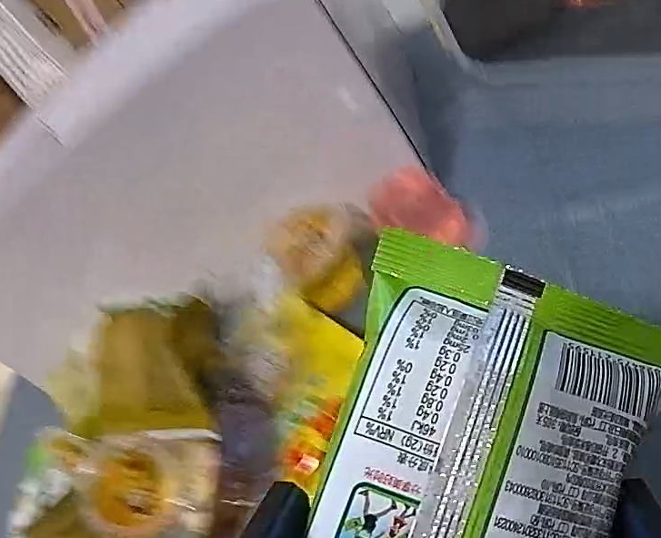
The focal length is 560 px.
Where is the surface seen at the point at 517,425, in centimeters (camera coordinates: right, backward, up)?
(3.5, -9.8, -2.9)

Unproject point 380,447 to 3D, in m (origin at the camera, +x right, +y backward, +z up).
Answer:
(0.009, -0.101, -0.033)

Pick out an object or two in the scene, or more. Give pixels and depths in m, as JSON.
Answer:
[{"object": "green snack packet", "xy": [464, 537], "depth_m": 0.089}]

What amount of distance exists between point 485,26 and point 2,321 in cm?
31.0

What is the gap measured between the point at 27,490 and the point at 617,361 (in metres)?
0.311

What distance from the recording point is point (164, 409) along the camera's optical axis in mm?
200

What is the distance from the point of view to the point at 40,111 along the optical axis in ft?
1.937

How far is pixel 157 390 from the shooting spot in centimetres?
20.2

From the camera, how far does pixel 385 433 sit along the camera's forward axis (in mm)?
102

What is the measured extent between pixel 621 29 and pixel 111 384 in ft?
0.887

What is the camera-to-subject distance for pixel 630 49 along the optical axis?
0.221 meters

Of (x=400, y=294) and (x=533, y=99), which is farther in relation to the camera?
(x=533, y=99)

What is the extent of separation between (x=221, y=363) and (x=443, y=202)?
0.331 feet

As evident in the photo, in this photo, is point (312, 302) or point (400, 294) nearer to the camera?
point (400, 294)

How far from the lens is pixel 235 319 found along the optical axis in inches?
8.45

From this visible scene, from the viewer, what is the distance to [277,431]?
0.167 meters

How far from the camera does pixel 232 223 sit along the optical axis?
9.81 inches

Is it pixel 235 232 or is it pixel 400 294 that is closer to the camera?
pixel 400 294
